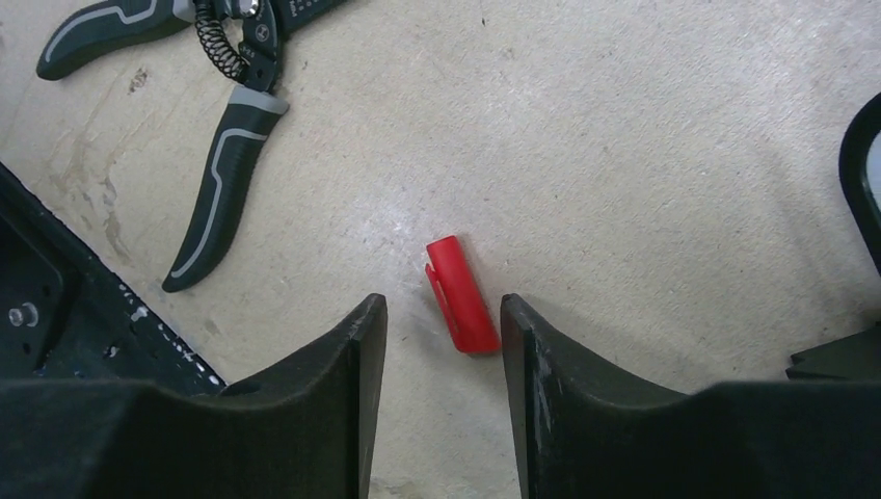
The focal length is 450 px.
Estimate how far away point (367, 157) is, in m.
0.17
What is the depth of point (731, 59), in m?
0.12
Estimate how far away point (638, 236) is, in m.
0.14
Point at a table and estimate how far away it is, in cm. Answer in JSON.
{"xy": [665, 146], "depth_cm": 13.2}
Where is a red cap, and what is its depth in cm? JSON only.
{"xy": [459, 298], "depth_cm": 15.5}
